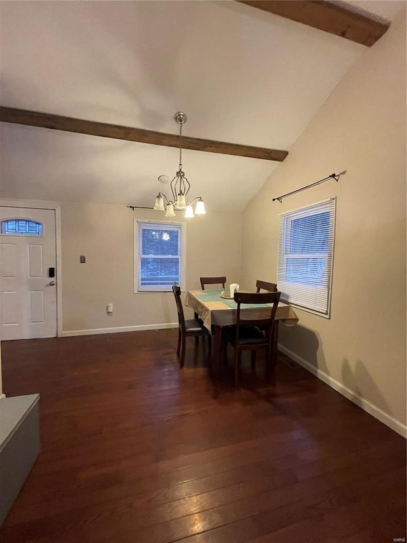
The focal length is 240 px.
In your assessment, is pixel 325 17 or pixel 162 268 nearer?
pixel 325 17

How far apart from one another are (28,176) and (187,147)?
216 cm

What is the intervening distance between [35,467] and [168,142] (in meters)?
3.09

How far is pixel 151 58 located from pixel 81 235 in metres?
2.64

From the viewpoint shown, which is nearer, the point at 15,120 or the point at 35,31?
the point at 35,31

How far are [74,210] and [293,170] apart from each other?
3268 mm

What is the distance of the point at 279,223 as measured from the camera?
3371 mm

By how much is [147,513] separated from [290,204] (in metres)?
3.16

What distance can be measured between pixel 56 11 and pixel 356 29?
7.45 ft

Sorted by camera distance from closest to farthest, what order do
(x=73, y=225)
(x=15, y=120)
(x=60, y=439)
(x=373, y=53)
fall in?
(x=60, y=439) < (x=373, y=53) < (x=15, y=120) < (x=73, y=225)

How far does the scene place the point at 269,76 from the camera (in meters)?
2.26

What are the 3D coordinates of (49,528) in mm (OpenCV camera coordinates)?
(-736, 1226, 1139)

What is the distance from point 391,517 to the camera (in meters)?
1.22

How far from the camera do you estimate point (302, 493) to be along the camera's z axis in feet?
4.38

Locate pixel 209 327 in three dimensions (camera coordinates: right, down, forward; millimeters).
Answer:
(62, 570, 2430)

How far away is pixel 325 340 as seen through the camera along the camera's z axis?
254cm

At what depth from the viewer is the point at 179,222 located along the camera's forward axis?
4223 millimetres

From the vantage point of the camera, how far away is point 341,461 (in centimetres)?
155

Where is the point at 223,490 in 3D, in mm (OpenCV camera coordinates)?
(113, 1231, 1343)

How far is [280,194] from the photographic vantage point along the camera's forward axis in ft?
10.9

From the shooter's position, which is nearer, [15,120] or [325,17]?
[325,17]

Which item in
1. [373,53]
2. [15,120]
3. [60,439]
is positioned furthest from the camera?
[15,120]

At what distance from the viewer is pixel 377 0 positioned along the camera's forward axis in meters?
1.74
